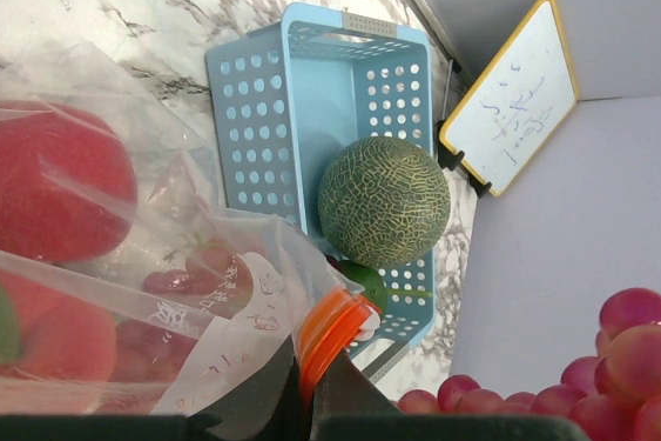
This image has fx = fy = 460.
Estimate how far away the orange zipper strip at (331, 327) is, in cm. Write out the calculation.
Real size ≈ 2.2 cm
Endpoints: (299, 369), (358, 294)
Size in pixels = √((358 − 299)² + (369 − 294)²) = 95 px
Distance = focal length × real size / size in pixels = 460 × 2.2 / 95 = 10.7 cm
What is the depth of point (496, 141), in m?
0.705
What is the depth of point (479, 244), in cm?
86.1
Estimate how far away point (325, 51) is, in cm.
38.8
